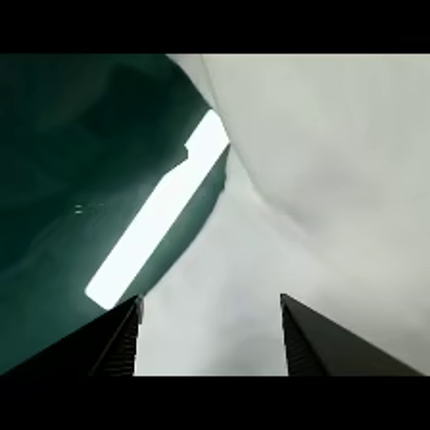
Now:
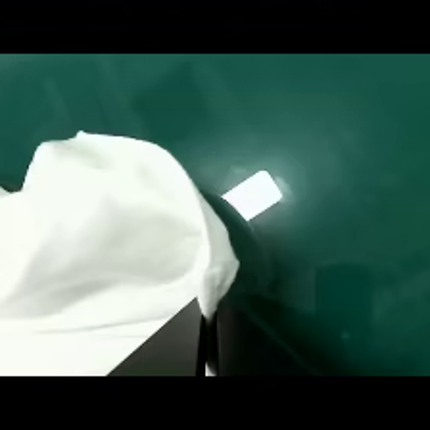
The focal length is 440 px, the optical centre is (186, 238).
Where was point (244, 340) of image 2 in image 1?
on the gripper
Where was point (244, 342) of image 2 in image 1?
on the gripper
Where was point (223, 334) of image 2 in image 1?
on the gripper
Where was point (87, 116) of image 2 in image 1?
out of view
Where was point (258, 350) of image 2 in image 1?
on the gripper
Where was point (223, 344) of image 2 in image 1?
on the gripper
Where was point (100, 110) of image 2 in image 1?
out of view
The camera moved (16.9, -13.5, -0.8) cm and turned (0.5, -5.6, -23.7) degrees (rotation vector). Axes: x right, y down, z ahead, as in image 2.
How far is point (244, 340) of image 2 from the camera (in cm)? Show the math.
Match in image 1: it moves with the camera, so can't triangulate
Depth ≈ 12.3 cm
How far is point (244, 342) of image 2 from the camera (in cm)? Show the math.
Match in image 1: it moves with the camera, so can't triangulate
Depth ≈ 12.1 cm
